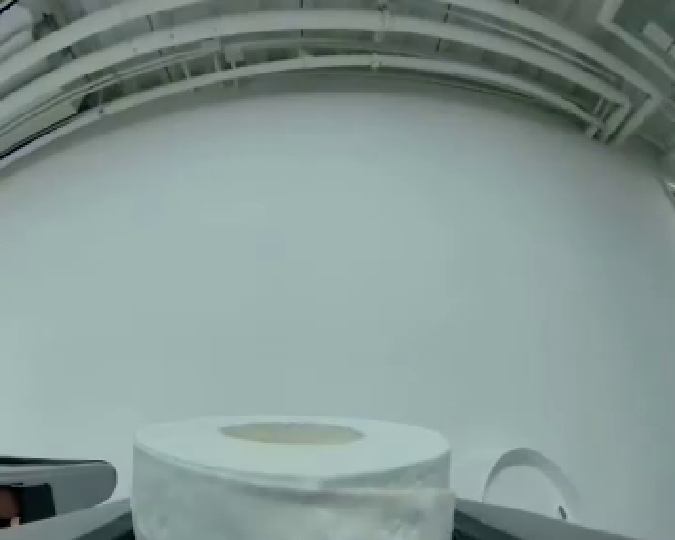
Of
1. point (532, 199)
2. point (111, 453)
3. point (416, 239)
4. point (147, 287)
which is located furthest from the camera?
point (532, 199)

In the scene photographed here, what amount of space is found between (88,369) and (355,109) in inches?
55.95

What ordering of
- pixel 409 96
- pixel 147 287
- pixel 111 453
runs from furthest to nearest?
pixel 409 96, pixel 147 287, pixel 111 453

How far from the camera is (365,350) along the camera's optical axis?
2.341 feet

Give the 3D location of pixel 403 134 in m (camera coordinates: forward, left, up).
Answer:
(1.212, -0.275, 0.565)

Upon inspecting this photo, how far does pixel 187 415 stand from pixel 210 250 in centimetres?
48.6

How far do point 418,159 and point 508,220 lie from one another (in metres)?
0.40

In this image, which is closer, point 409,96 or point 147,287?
point 147,287

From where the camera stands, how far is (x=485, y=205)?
104.9 cm

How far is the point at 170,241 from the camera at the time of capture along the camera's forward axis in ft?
2.77

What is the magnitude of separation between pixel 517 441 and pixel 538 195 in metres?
0.98

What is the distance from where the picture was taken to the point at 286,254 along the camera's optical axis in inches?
33.23

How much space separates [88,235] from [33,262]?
0.28 meters

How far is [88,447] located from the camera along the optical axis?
19.22 inches

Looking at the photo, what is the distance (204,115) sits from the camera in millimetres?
1219

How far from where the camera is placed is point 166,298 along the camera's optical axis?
2.421 ft

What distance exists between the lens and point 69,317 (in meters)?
0.68

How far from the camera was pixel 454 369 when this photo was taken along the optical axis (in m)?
0.71

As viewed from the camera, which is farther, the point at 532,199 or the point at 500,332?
the point at 532,199

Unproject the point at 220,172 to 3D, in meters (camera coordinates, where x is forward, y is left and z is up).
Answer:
(1.014, 0.411, 0.371)

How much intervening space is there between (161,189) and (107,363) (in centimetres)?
65.4

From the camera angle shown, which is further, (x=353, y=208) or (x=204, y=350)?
(x=353, y=208)

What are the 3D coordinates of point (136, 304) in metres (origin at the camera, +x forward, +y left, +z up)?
(0.720, 0.586, -0.072)
